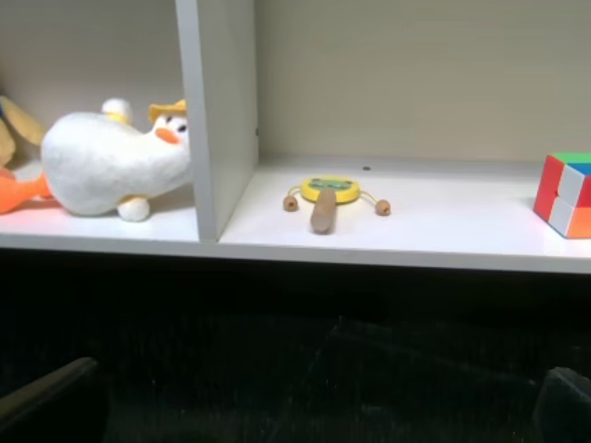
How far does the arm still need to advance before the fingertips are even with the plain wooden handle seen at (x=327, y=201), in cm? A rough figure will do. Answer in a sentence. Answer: Depth-wise, along the approach, the plain wooden handle seen at (x=327, y=201) lies in front of the fingers by 25 centimeters.
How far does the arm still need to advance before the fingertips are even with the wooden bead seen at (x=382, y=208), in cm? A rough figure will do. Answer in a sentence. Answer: Depth-wise, along the approach, the wooden bead seen at (x=382, y=208) lies in front of the fingers by 25 centimeters.
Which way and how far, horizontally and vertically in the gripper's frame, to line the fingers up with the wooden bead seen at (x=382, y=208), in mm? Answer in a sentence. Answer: It's 42 millimeters to the right and 81 millimeters down in the gripper's frame.
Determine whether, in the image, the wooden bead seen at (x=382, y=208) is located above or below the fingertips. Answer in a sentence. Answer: In the image, the wooden bead seen at (x=382, y=208) is above the fingertips.
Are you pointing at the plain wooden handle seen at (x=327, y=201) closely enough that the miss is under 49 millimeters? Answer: nope
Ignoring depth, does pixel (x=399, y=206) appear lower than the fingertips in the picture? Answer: Nope.
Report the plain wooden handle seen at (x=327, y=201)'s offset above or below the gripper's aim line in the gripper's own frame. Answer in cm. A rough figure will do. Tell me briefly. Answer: Go 7 centimeters down.
